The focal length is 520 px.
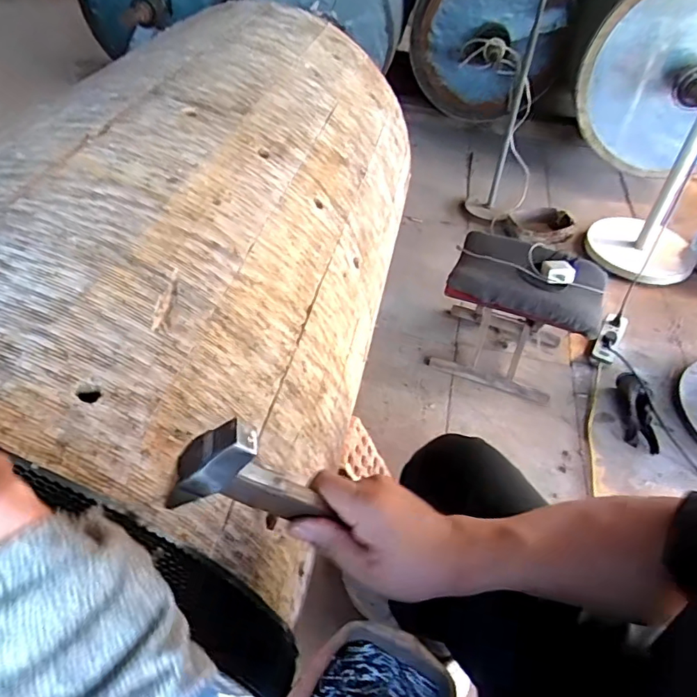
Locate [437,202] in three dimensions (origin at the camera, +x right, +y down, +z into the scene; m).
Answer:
(0.310, -0.509, 1.829)

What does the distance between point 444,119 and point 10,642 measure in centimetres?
231.8

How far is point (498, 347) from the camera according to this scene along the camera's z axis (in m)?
1.36

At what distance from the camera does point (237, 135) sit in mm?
616

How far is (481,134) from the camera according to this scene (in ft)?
6.93

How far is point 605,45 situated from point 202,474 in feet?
6.23

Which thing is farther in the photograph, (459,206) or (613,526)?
(459,206)

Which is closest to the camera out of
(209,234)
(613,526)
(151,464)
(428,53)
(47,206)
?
(151,464)

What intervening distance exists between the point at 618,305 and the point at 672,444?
449 millimetres

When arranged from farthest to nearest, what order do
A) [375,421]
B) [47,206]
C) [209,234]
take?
[375,421], [209,234], [47,206]

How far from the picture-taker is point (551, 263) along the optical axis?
1.13 m

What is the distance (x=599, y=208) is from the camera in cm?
183.3

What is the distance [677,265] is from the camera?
1561 millimetres

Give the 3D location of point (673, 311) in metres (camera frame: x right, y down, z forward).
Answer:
(0.915, -0.103, 1.473)

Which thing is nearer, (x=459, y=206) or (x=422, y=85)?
(x=459, y=206)

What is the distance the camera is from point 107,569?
227 mm

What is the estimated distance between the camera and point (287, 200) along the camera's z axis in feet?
1.99

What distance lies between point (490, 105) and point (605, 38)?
451 millimetres

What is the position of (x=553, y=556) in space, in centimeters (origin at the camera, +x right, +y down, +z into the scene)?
(15.3, 15.6, 39.1)

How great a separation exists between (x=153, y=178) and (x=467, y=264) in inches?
31.05

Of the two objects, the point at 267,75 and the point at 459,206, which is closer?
the point at 267,75

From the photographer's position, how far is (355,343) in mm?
679

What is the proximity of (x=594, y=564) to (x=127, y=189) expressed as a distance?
50.7 cm
